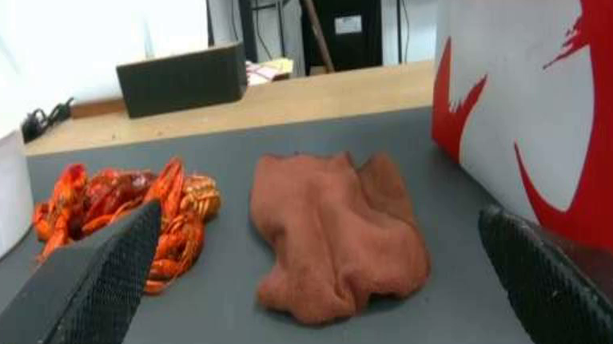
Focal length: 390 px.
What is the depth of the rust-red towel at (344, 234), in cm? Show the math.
Real size ≈ 12.5 cm
Edges: (266, 242), (420, 228)
Apparent size = √((420 - 266)² + (242 - 228)²) = 155 px
Distance from the camera = focal length × real size / apparent size = 390 × 12.5 / 155 = 31.5 cm
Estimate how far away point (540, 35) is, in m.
0.25
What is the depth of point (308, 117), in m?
0.61
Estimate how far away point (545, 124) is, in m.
0.26
